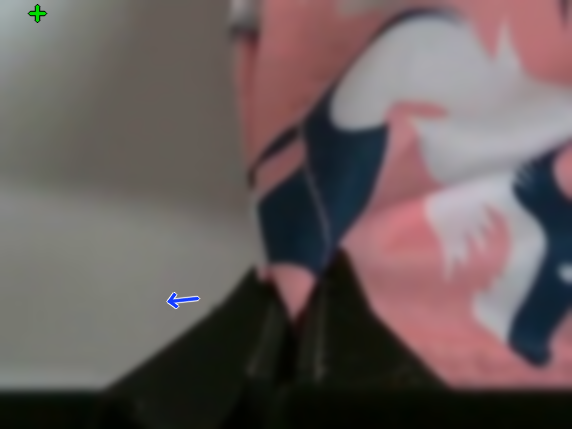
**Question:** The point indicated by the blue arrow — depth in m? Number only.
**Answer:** 0.436

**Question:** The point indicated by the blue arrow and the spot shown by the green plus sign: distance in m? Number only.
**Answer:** 0.164

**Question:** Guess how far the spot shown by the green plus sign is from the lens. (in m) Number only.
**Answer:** 0.379

